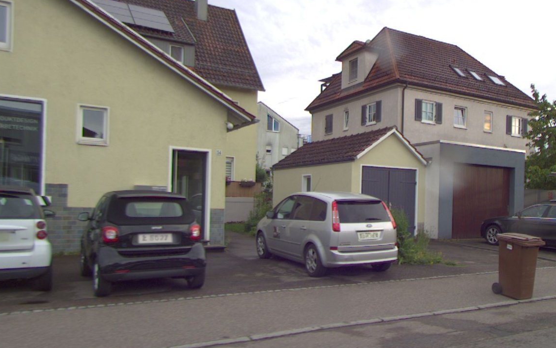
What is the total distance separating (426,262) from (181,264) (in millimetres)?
5518

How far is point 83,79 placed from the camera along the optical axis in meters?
12.0

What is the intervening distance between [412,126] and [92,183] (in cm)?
1797

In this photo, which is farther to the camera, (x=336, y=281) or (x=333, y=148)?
(x=333, y=148)

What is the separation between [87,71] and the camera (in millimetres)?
12062

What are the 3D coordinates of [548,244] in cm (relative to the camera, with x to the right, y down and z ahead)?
(859, 213, 1421)

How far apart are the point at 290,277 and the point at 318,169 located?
838cm

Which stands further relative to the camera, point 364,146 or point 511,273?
point 364,146

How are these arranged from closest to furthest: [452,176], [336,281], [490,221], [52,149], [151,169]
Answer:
[336,281] → [52,149] → [151,169] → [490,221] → [452,176]

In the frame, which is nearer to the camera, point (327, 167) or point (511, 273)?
point (511, 273)

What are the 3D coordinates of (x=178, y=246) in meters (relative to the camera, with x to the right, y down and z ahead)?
(-1.56, 1.12, 7.94)

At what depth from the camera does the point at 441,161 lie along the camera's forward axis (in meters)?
15.9

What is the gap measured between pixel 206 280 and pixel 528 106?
1092 inches

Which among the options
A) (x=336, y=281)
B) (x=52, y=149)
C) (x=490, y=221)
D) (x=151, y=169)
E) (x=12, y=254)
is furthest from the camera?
(x=490, y=221)

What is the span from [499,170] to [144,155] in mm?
12700

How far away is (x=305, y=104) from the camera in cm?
3394

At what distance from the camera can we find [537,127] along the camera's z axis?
23.6 meters

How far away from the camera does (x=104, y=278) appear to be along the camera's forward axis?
24.2 ft

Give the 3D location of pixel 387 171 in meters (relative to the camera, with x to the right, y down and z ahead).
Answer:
(3.66, -0.09, 15.71)

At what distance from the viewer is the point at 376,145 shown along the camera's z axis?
15451 millimetres

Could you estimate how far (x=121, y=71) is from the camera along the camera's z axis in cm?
1241

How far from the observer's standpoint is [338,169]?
15.6 metres

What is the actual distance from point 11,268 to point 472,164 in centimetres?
1453
